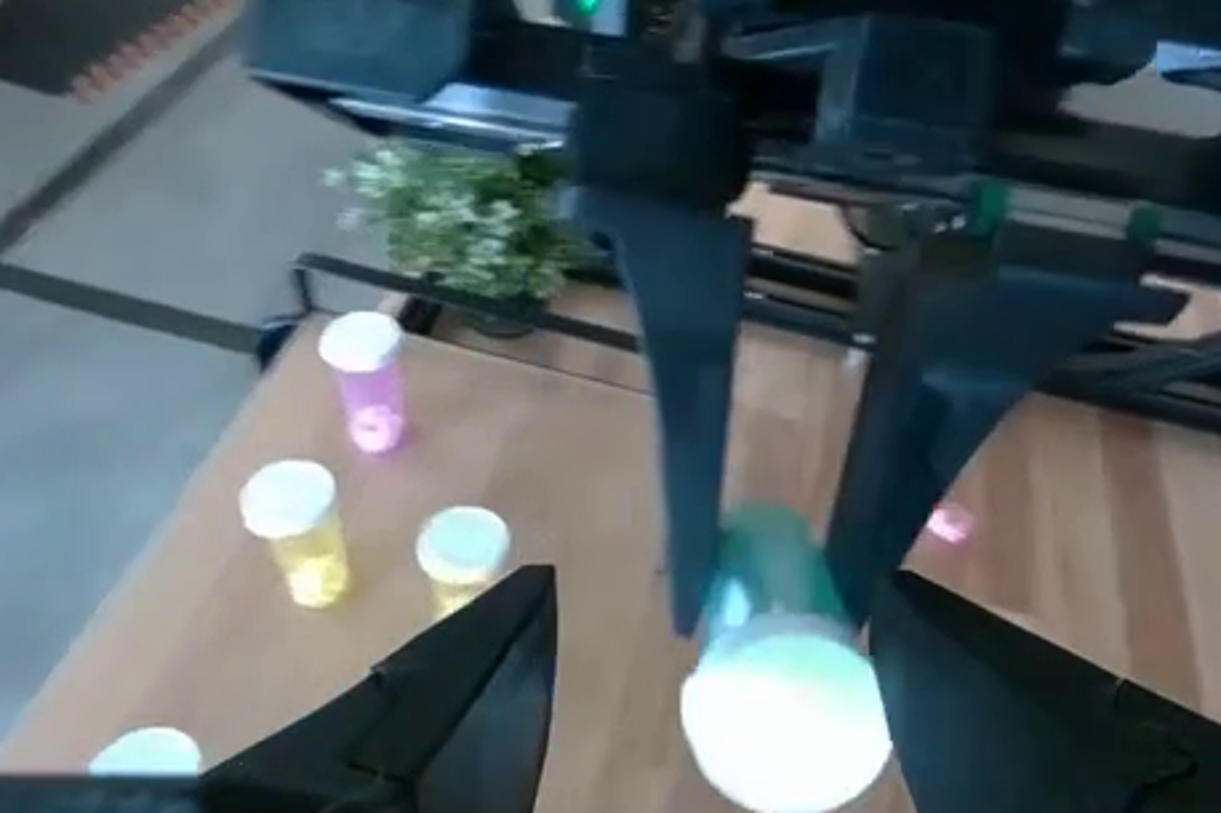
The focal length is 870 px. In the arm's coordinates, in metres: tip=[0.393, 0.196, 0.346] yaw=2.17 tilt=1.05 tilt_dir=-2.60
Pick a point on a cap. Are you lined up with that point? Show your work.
Cap: at (785, 721)
Where the gripper would land if lowered vertically: (713, 664)
Error right in the picture ≈ 0.011 m
Error up in the picture ≈ -0.007 m
Picture right, in the arm's axes = (cos(yaw), sin(yaw)) = (cos(2.17), sin(2.17)) = (-0.564, 0.826)
Picture up, in the arm's axes = (-sin(yaw), cos(yaw)) = (-0.826, -0.564)
Move = error right × picture right + error up × picture up = 0.011 × (-0.564, 0.826) + (-0.007) × (-0.826, -0.564) = (0.000, 0.013) m
Goal = tip + move = (0.393, 0.196) + (0.000, 0.013) = (0.393, 0.209) m
Length of the move = √(0.000² + 0.013²) = 0.013 m
Lined up (within 0.02 m)? 0.013 < 0.02, so yes
